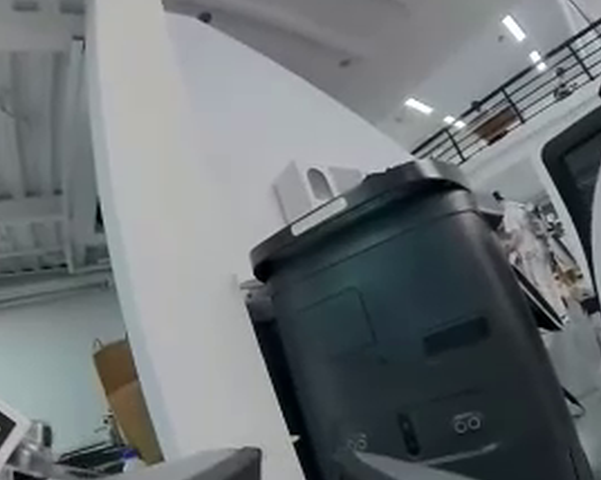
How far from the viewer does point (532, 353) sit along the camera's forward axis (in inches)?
20.30

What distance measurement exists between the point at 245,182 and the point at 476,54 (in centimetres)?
522.2

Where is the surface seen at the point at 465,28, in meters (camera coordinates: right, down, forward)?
(2.618, -3.491, 4.815)

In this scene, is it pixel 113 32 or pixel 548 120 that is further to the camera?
pixel 548 120

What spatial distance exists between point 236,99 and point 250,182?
2.630 feet

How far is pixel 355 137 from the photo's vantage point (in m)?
3.276

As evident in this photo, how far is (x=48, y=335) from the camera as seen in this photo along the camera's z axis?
3.243 meters

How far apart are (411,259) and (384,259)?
0.051 meters

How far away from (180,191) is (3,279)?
3.904 meters

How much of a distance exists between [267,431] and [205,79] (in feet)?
8.420

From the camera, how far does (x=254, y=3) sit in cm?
454.3

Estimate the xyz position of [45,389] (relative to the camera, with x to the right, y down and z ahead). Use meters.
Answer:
(-2.810, 1.554, 2.965)

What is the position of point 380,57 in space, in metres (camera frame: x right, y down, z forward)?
(1.408, -3.312, 5.755)

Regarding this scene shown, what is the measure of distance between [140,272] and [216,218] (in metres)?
0.237

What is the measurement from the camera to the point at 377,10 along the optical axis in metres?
5.021

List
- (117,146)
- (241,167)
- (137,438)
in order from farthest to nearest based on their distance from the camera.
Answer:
(241,167)
(137,438)
(117,146)

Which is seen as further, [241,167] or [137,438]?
[241,167]

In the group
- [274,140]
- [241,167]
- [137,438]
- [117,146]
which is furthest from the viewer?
[274,140]

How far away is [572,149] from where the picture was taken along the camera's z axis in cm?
52.0

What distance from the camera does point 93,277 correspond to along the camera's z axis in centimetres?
361.5

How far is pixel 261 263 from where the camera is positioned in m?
0.758

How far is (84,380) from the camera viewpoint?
10.613 feet

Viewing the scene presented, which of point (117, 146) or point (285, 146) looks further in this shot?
point (285, 146)
